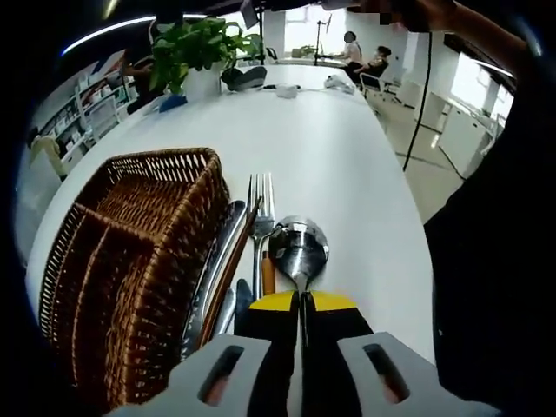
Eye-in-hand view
> For this image, determine the depth of the surface at (248, 172).
20.7 centimetres
> depth from camera for the spoon near (298, 248)
13.3 centimetres
> Check if the white table near (347, 165) is closer to camera than the surface at (221, 235). Answer yes or no.
no
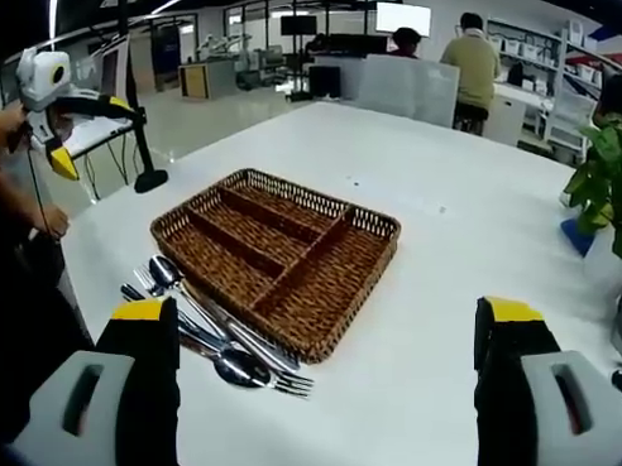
> For this image, determine the depth of the surface at (546, 258).
38.7 centimetres
> depth from camera for the white table near (459, 248)
43.7 centimetres
> Check if the brown wicker cutlery tray near (320, 273) is closer to camera than the surface at (239, 94). Answer yes or no.
yes
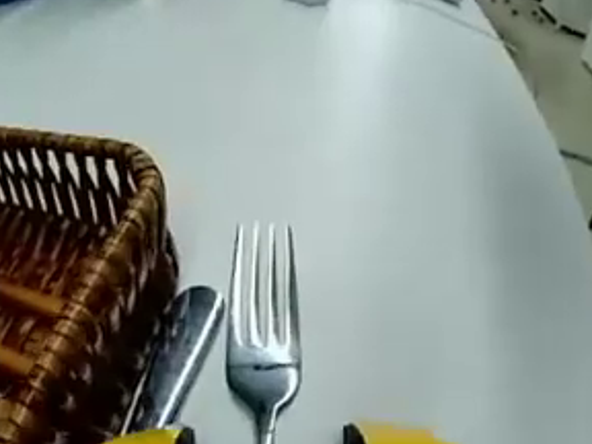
> For this image, determine the depth of the fork near (266, 336).
15.3 centimetres
> depth from camera for the knife near (177, 350)
14.3 centimetres
> Check if the white table near (418, 192) is closer to camera than the surface at (231, 46). Answer yes or no.
yes
